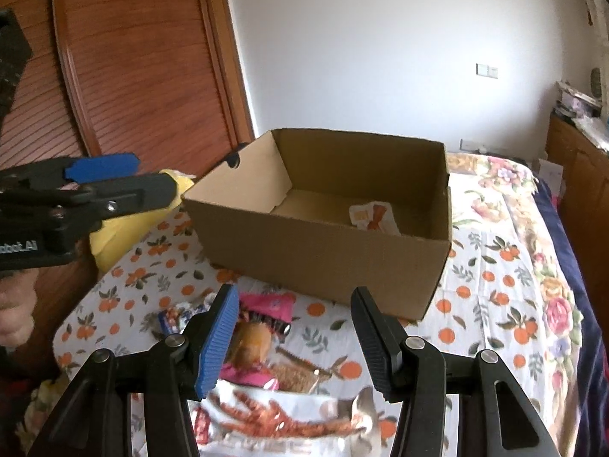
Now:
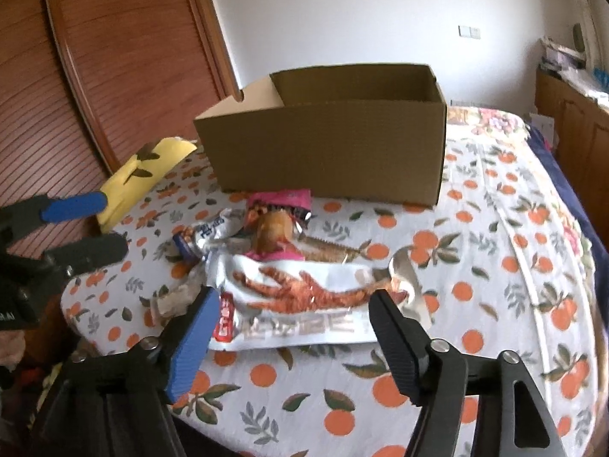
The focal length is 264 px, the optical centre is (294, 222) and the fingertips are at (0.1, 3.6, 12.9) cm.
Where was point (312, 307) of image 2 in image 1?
[276, 435]
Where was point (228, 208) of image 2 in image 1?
[213, 292]
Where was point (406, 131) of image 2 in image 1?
[401, 262]
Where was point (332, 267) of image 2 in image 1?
[300, 398]
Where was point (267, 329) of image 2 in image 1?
[237, 441]
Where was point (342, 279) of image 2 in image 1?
[307, 411]
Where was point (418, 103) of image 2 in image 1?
[419, 239]
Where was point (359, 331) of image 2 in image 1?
[316, 452]
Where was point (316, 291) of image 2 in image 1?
[281, 419]
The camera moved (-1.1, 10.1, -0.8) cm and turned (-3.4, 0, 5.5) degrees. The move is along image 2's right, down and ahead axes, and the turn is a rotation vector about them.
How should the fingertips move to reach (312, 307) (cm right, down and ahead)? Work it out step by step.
Match in image 1: (276, 435)
Lens distortion: too large to triangulate
Depth ≈ 17.8 cm
Right of the camera ≈ 1.2 cm
Down from the camera ≈ 6.0 cm
Offset = (right, down, depth) - fingertips = (1.2, 6.0, 17.8) - (0.1, 3.6, 12.9) = (1.1, 2.4, 4.9) cm
If I closed now, would that point be between the fingertips? no
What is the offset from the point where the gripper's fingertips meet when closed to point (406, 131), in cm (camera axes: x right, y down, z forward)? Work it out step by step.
Match in image 1: (401, 262)
Lens distortion: too large to triangulate
Depth ≈ 22.7 cm
Right of the camera ≈ 10.8 cm
Down from the camera ≈ -8.7 cm
Offset = (right, down, depth) - fingertips = (10.8, -8.7, 22.7) - (0.1, 3.6, 12.9) = (10.7, -12.3, 9.8) cm
If I closed now, would that point be between the fingertips? no
